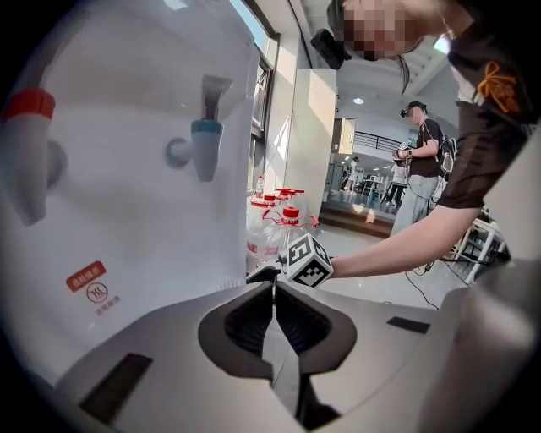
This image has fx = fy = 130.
- measured depth of the spot at pixel x=169, y=223: 10.3 centimetres
- the spot at pixel x=199, y=202 depth from viewpoint: 13.0 centimetres
- depth reading for the spot at pixel x=313, y=179: 119.9 centimetres
